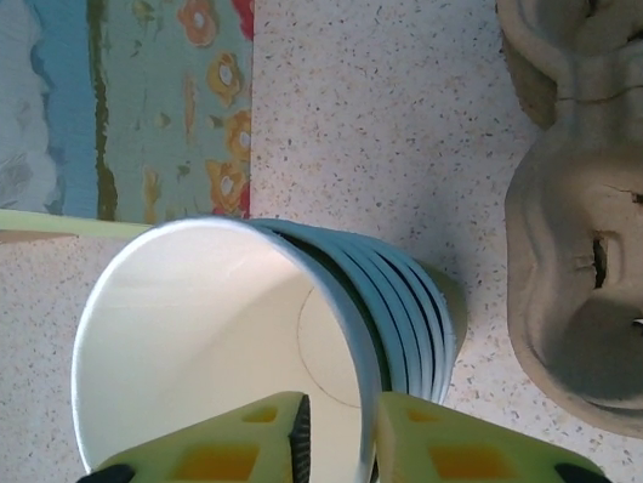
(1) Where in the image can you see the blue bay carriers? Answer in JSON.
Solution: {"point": null}
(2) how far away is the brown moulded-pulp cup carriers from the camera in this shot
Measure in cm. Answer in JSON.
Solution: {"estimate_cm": 16.7}
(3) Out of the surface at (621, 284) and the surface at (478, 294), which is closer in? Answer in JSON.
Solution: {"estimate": "surface at (621, 284)"}
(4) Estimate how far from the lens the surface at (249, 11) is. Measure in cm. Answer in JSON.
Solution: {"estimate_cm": 34.5}
